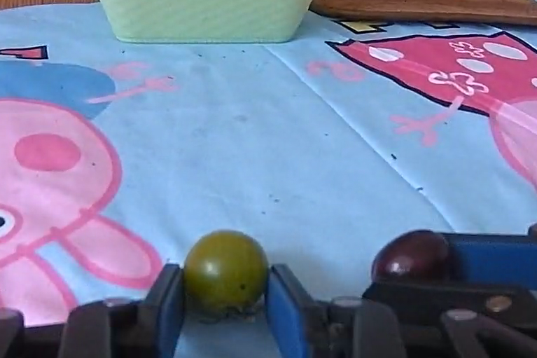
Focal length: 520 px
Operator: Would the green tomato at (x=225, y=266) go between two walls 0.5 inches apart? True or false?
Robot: false
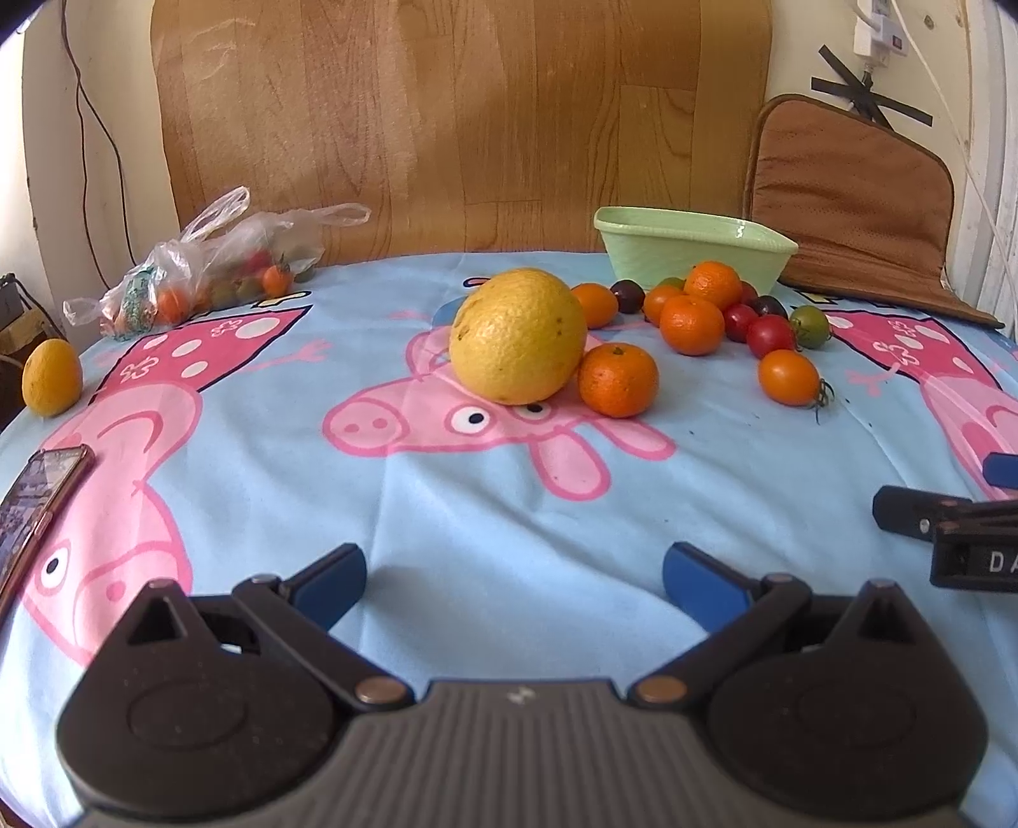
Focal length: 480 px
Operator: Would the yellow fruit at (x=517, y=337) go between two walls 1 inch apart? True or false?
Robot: false
